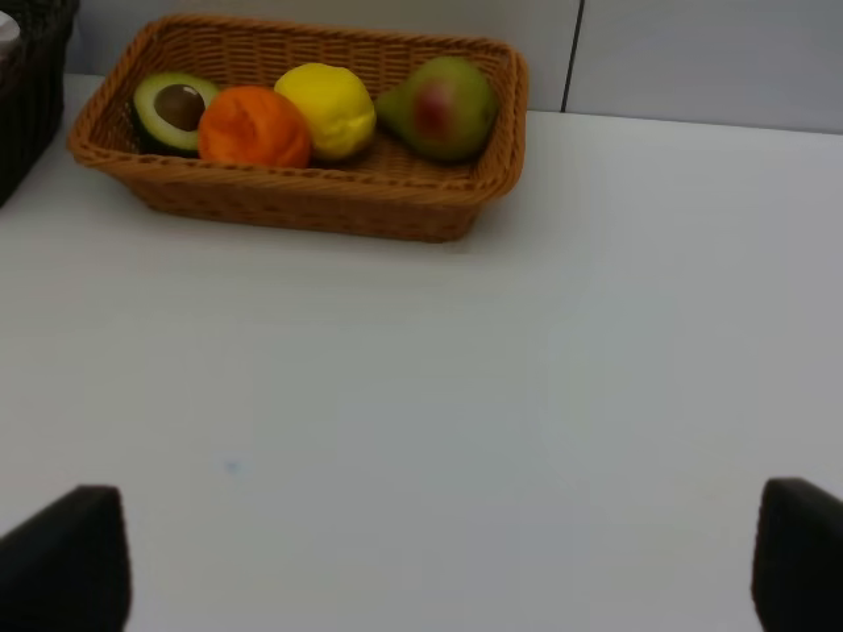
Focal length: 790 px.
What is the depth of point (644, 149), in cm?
61.7
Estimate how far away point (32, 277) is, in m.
0.506
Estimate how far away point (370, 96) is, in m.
0.626
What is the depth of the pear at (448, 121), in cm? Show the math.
Actual size ≈ 7.1 cm
Edges: (414, 73), (474, 156)
Apparent size = sqrt((474 - 414)^2 + (156 - 73)^2) = 102 px
Depth = focal length * actual size / apparent size = 790 * 7.1 / 102 = 55.0 cm
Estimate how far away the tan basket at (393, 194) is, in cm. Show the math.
Actual size ≈ 28.5 cm
Edges: (85, 109), (523, 145)
Apparent size = sqrt((523 - 85)^2 + (145 - 109)^2) = 439 px
Depth = focal length * actual size / apparent size = 790 * 28.5 / 439 = 51.3 cm
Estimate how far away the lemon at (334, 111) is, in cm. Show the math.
Actual size ≈ 6.8 cm
Edges: (306, 64), (357, 150)
Apparent size = sqrt((357 - 306)^2 + (150 - 64)^2) = 100 px
Depth = focal length * actual size / apparent size = 790 * 6.8 / 100 = 53.7 cm
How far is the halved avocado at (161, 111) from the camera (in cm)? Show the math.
Actual size ≈ 4.6 cm
Edges: (133, 102), (198, 123)
Apparent size = sqrt((198 - 133)^2 + (123 - 102)^2) = 68 px
Depth = focal length * actual size / apparent size = 790 * 4.6 / 68 = 53.4 cm
